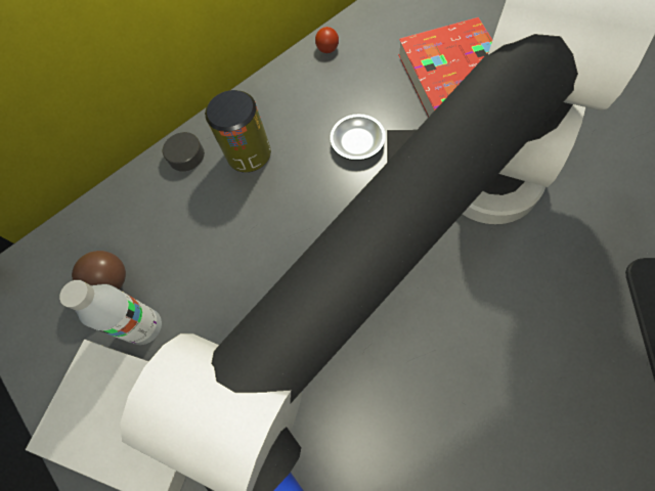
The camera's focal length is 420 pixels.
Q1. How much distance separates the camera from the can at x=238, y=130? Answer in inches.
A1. 23.2 in

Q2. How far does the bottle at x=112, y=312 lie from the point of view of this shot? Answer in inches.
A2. 19.1 in

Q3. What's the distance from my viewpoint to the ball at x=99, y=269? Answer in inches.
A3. 22.3 in

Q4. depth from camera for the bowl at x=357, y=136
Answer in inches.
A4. 27.1 in

